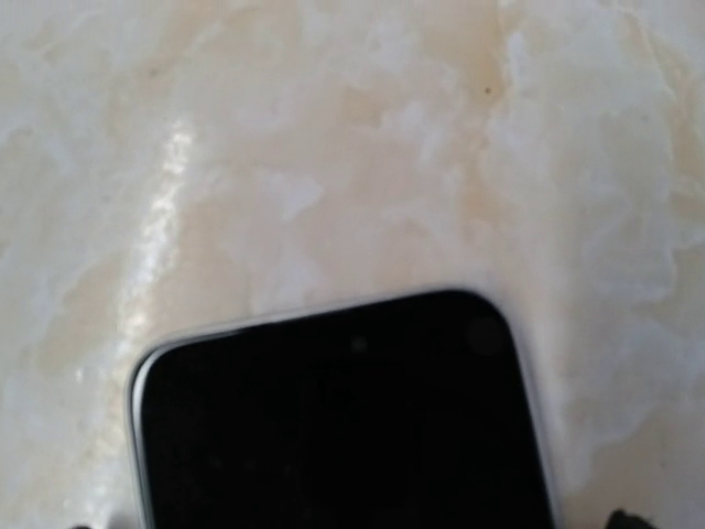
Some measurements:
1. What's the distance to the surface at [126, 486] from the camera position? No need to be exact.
101 millimetres
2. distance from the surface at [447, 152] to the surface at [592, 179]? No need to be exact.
33 millimetres
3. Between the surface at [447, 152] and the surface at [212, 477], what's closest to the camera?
the surface at [212, 477]
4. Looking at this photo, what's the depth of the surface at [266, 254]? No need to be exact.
114 millimetres
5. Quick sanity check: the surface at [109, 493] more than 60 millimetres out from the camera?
yes
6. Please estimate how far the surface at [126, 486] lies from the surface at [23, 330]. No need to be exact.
40 millimetres
